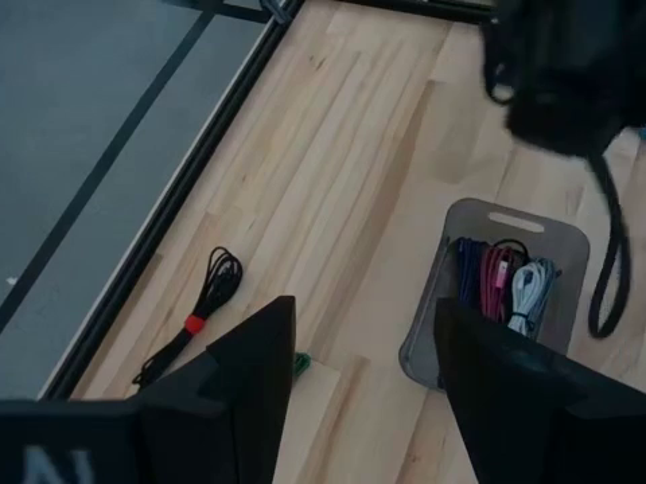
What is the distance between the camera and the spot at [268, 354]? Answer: 7.5 cm
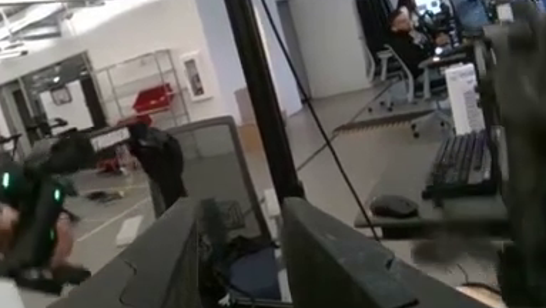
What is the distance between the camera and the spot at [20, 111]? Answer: 522.3 cm
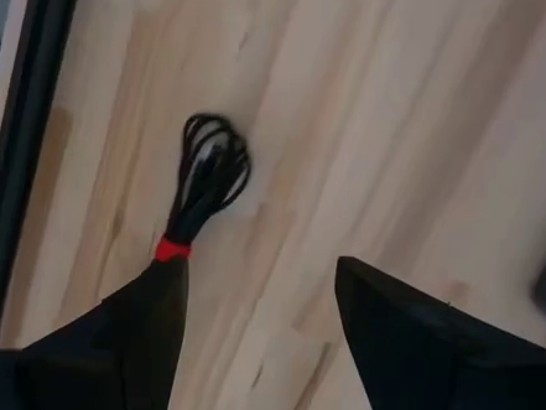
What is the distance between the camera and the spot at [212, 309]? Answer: 28.9 cm
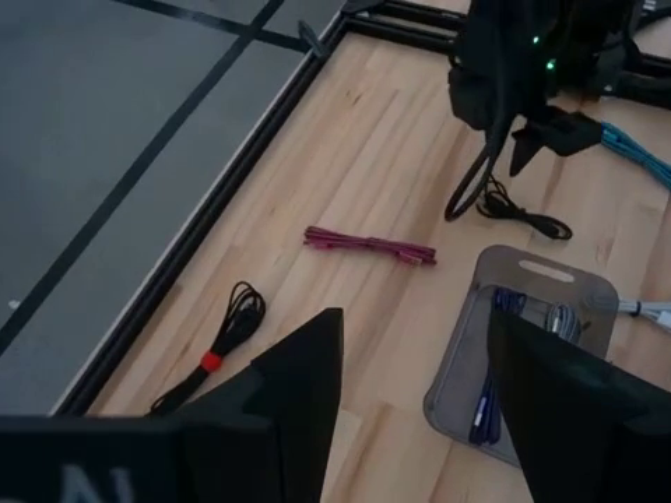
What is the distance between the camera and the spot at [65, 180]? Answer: 205.0 cm
